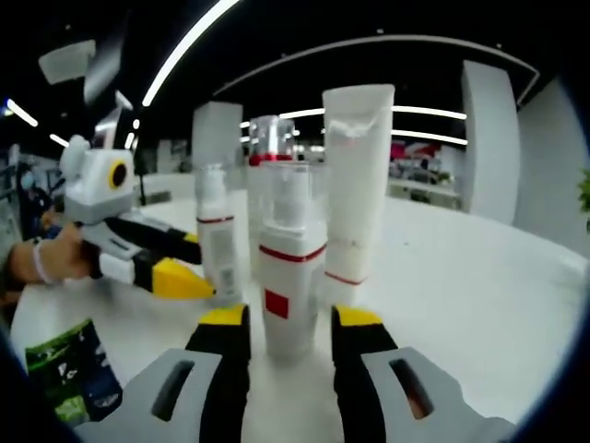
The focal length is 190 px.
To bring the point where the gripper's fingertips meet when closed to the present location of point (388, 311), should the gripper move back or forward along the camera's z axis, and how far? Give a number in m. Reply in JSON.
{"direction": "forward", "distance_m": 0.023}

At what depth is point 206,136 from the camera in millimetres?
3810

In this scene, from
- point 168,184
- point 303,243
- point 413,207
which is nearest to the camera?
point 303,243

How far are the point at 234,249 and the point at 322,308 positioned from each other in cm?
9.2

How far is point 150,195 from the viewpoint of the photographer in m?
1.560

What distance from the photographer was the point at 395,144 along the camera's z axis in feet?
13.049

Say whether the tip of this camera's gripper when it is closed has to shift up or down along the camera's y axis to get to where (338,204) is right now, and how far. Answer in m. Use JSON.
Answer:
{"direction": "up", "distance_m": 0.069}

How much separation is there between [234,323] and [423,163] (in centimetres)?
485.8

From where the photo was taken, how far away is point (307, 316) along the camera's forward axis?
98 millimetres

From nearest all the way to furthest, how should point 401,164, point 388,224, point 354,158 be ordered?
point 354,158 → point 388,224 → point 401,164

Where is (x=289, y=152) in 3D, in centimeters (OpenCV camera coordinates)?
(-0.3, -6.6, 18.0)

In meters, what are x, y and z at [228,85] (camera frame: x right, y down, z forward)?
(-1.332, -2.823, 3.168)

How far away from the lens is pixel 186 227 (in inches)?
13.95

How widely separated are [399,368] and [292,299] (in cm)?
5.9

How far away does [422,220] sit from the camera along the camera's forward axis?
0.451 m

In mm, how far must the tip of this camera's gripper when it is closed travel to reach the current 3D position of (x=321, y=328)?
33

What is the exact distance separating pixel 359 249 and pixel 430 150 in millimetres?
5003

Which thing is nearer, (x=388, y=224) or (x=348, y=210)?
(x=348, y=210)

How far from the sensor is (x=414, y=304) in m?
0.155

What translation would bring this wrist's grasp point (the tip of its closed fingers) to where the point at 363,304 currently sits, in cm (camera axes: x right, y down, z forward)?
(5.5, 2.2, 3.6)

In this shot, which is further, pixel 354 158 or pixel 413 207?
pixel 413 207

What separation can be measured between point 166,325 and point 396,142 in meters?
5.056

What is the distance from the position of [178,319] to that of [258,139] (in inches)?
6.97

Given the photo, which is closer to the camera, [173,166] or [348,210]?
[348,210]

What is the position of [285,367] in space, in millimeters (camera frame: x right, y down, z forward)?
(-5, 95, 102)

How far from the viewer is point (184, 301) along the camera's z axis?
0.508ft

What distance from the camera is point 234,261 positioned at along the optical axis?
0.152m
